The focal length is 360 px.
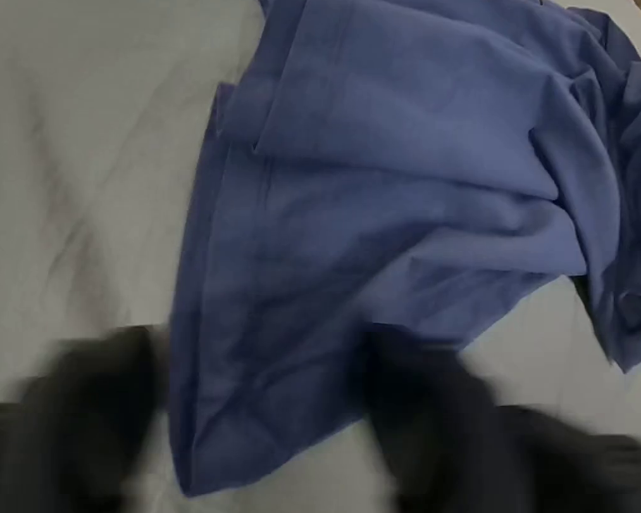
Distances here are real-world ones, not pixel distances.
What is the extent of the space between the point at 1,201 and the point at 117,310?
70 millimetres

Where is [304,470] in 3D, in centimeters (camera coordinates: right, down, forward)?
(-0.3, 8.1, 12.3)

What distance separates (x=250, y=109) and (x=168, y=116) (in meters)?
0.04

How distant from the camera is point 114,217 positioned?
119 mm

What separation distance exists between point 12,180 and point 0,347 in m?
0.07

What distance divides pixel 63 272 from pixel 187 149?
6.9 centimetres

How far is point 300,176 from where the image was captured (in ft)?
0.52

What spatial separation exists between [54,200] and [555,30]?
1.058ft

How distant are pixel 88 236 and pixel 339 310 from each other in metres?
0.10

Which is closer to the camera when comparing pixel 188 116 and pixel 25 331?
pixel 25 331

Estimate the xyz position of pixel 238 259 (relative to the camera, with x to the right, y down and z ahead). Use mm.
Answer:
(-34, 2, 147)

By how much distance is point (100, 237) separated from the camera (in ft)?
0.38

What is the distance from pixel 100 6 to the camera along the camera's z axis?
13.4 centimetres

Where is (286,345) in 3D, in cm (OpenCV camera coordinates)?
(-1.3, 3.6, 14.3)

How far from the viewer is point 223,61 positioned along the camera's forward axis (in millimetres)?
144

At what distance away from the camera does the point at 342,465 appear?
126mm

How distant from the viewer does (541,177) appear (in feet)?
0.60

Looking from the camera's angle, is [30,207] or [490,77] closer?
[30,207]

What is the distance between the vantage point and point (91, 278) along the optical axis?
11.3 centimetres

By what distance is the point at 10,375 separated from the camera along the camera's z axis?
0.10 m

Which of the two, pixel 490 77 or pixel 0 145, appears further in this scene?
pixel 490 77
